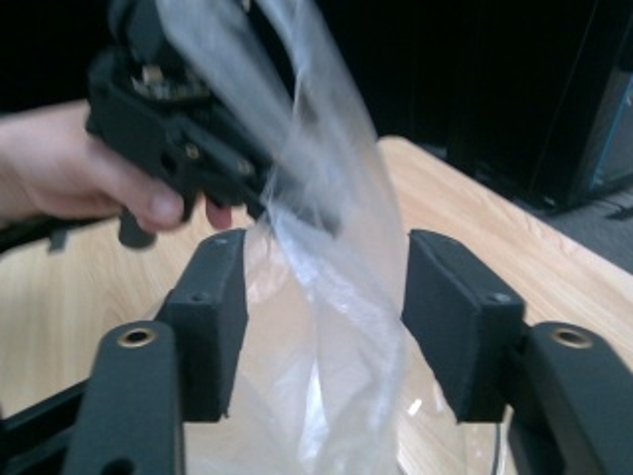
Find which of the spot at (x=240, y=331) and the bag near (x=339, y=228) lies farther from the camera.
The bag near (x=339, y=228).
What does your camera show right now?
A clear plastic bag hangs between your black gripper's jaws above a light wooden table, while a person's hand holds another black device beside it.
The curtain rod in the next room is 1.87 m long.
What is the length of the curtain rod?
1.87 m
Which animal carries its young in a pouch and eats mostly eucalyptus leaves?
The koala
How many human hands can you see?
One
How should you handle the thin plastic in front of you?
Pinch it gently and avoid pulling hard, since thin plastic can tear.
